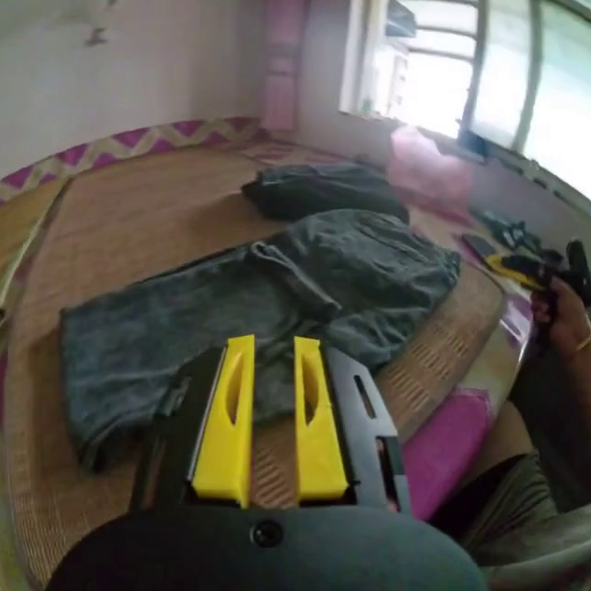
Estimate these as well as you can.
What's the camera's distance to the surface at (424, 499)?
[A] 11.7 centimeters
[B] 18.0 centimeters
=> B
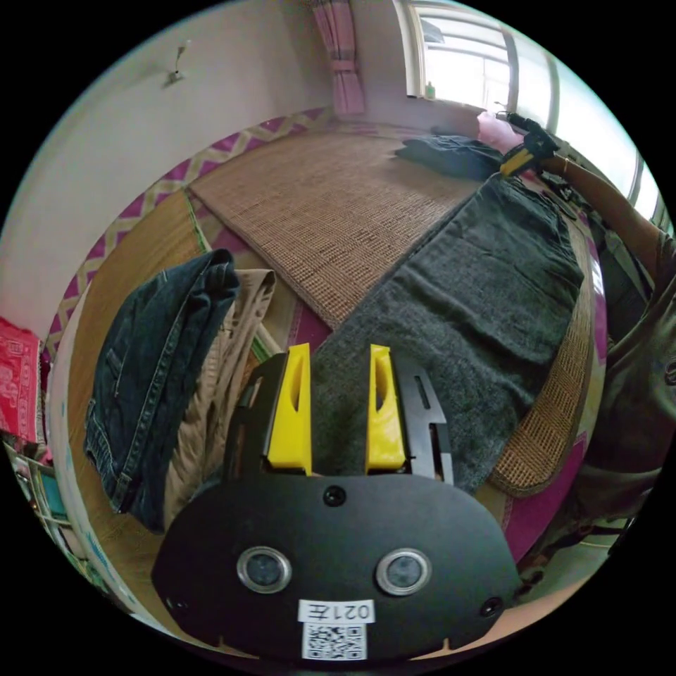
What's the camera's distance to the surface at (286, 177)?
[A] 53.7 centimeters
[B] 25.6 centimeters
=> A
